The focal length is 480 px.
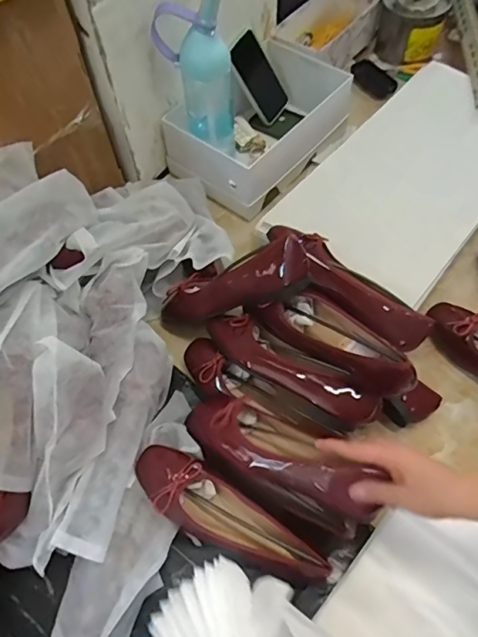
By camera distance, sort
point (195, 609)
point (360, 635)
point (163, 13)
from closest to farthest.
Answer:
point (195, 609)
point (360, 635)
point (163, 13)

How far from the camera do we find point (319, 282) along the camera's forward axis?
655mm

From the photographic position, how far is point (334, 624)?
0.539 meters

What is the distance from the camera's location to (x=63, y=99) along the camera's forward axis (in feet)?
2.249

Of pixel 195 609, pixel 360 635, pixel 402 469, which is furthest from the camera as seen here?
pixel 360 635

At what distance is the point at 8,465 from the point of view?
509mm

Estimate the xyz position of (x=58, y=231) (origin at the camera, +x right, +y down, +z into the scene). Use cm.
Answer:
(-21.5, -10.3, 56.6)

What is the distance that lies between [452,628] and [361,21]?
106.6 cm

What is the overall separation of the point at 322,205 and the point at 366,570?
513 mm

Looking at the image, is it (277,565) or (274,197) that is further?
(274,197)

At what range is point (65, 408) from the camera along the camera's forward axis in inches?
20.57

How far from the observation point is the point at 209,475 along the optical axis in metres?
0.589

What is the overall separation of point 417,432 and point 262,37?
74.3 cm

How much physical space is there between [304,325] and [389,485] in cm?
22.4

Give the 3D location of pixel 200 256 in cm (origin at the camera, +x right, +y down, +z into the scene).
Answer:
(-5.9, -9.6, 73.5)

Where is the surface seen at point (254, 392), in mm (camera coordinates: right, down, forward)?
(22, 101, 656)

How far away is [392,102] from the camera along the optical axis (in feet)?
2.537

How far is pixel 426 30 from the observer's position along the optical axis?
939 mm

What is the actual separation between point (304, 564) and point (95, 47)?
714 millimetres

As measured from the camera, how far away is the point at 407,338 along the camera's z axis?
0.658 metres

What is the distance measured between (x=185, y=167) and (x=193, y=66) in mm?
172

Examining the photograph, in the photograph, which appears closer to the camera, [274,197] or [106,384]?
[106,384]

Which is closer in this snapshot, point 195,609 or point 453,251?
point 195,609
